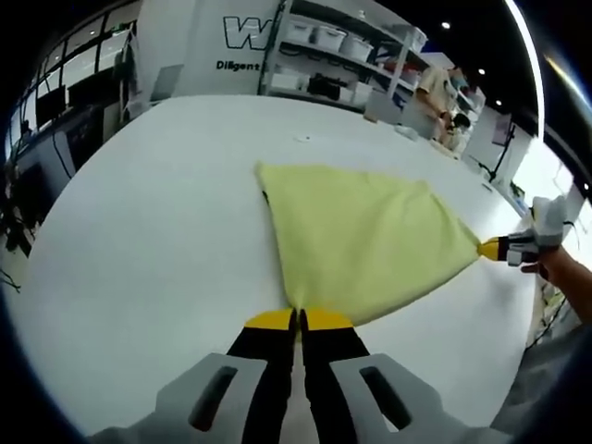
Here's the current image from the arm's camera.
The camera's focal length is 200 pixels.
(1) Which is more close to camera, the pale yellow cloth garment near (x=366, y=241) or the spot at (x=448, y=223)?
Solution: Going with the pale yellow cloth garment near (x=366, y=241).
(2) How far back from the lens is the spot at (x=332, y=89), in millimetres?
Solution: Roughly 1748 mm from the viewpoint.
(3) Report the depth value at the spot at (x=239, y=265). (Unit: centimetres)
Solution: About 14.9 cm.
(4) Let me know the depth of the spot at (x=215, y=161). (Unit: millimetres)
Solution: The camera is 257 mm from the spot at (x=215, y=161).
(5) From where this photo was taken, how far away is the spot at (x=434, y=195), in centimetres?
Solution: Maybe 32.3 cm.
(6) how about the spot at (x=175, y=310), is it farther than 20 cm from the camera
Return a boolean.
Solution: False
